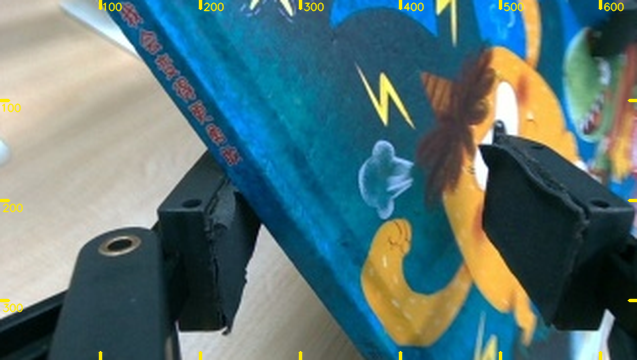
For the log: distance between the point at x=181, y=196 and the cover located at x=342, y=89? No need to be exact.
roughly 4 centimeters
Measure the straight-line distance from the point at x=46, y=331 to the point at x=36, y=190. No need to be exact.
roughly 18 centimeters
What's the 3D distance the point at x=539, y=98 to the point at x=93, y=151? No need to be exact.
roughly 22 centimeters
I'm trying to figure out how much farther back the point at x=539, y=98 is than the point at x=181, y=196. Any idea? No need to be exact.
roughly 7 centimeters
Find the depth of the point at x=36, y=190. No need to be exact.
roughly 22 centimeters
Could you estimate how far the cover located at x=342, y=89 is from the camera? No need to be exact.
roughly 8 centimeters
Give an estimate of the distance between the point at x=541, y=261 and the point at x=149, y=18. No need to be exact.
roughly 8 centimeters
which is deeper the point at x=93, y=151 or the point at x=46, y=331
the point at x=93, y=151
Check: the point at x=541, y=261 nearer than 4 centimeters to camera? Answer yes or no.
no
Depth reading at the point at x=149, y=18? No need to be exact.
roughly 6 centimeters
